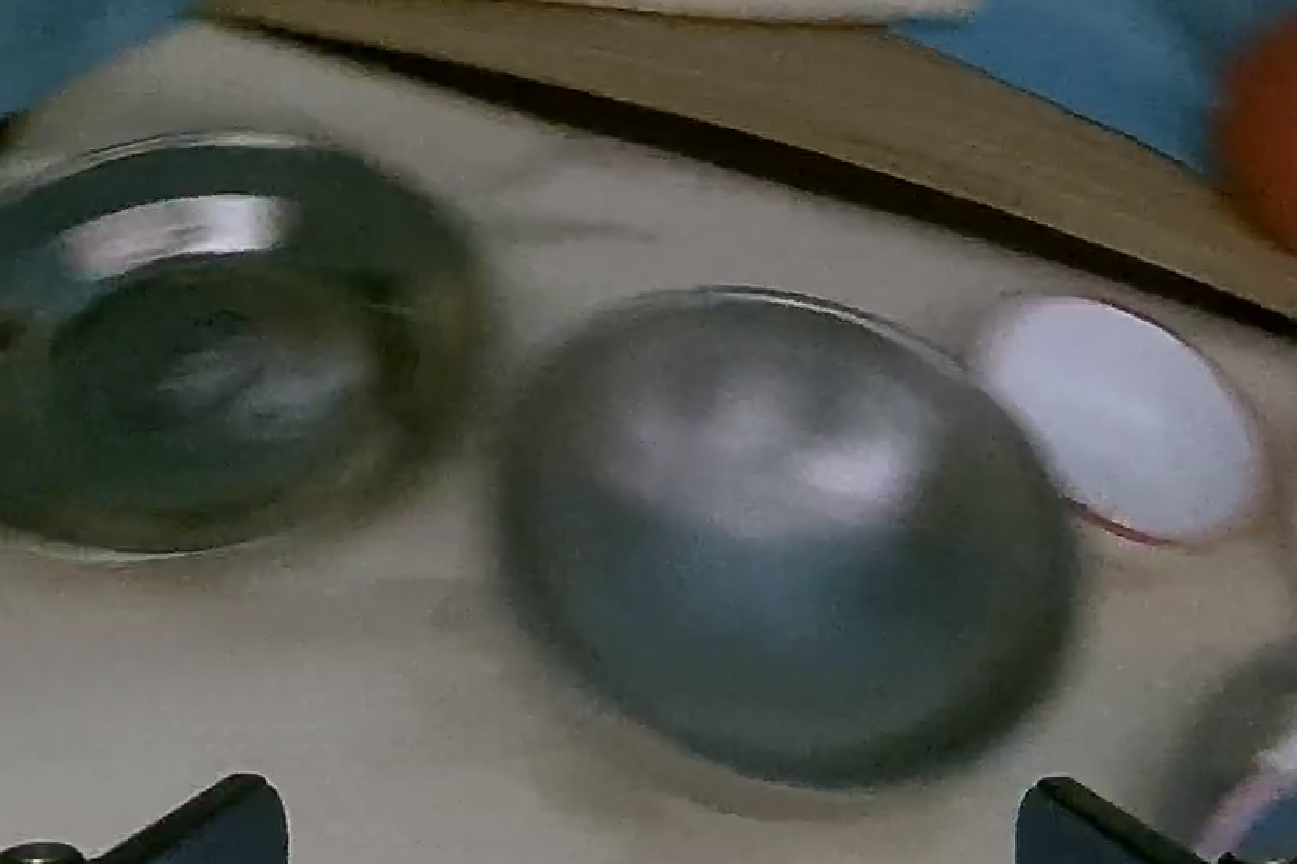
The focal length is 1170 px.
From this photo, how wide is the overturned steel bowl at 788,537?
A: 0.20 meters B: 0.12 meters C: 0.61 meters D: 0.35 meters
B
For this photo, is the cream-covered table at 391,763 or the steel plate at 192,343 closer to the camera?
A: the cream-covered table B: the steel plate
A
